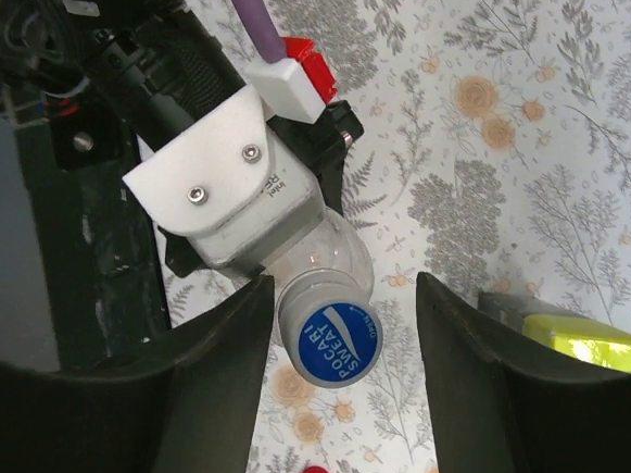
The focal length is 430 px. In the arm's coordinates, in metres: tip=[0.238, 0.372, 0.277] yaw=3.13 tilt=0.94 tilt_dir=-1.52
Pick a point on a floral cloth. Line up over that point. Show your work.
Floral cloth: pixel (522, 163)
Going straight down, the gripper lands at: (344, 282)
Offset right in the picture ≈ 0.142 m
Offset up in the picture ≈ 0.097 m
Picture right, in the arm's axes = (cos(yaw), sin(yaw)) = (cos(3.13), sin(3.13)) = (-1.000, 0.012)
Picture up, in the arm's axes = (-sin(yaw), cos(yaw)) = (-0.012, -1.000)
Move = offset right × picture right + offset up × picture up = 0.142 × (-1.000, 0.012) + 0.097 × (-0.012, -1.000) = (-0.143, -0.095) m
New position = tip + move = (0.238, 0.372) + (-0.143, -0.095) = (0.095, 0.277) m
Length of the move = √((-0.143)² + (-0.095)²) = 0.172 m
Already lined up (within 0.02 m)? 0.172 ≥ 0.02, so no
